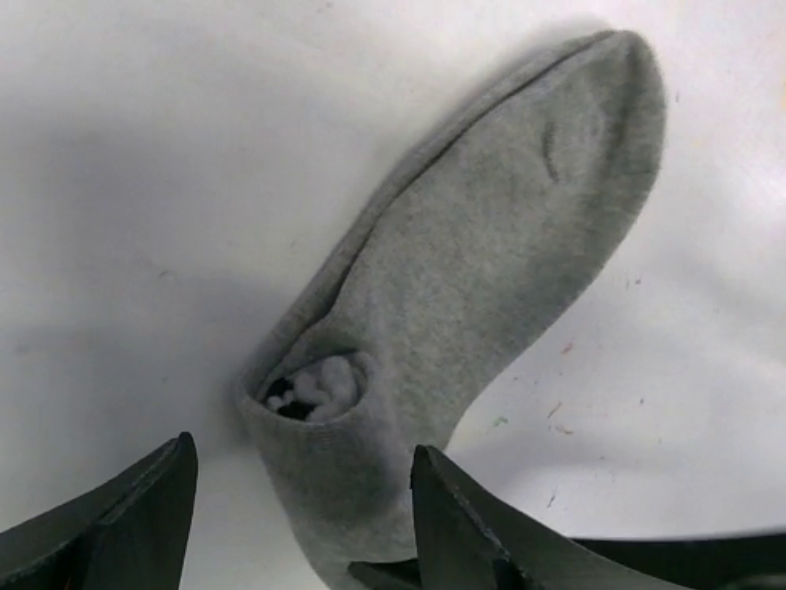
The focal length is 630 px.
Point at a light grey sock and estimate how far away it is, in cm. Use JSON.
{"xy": [502, 216], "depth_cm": 19.1}
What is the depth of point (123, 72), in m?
0.127
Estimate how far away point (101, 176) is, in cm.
13.3
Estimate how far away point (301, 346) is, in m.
0.174
